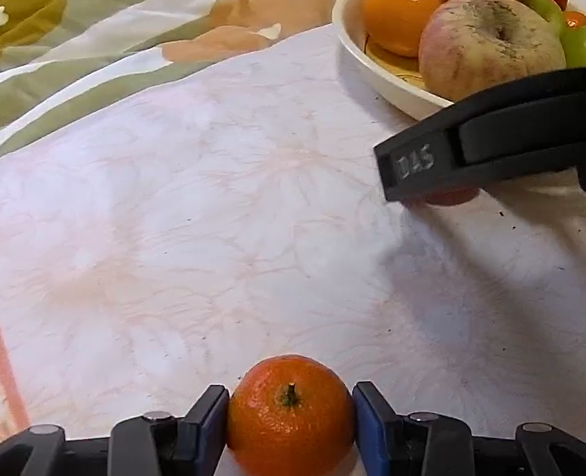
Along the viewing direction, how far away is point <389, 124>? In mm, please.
263 millimeters
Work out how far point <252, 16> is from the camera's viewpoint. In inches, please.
27.8 inches
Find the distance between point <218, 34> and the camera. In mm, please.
677 millimeters
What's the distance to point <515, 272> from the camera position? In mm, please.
204 millimeters
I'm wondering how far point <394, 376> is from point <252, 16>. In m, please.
0.654 meters
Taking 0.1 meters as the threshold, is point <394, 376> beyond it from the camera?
yes
